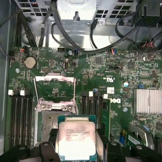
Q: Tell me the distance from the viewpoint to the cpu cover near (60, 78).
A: 235 millimeters.
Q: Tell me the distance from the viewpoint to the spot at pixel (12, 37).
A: 244 millimeters.
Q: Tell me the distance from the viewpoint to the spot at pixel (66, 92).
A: 238 millimeters.
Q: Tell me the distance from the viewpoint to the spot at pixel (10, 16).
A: 234 millimeters.
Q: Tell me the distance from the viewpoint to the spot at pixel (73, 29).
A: 261 millimeters.
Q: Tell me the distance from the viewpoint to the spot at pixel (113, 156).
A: 91 millimeters.
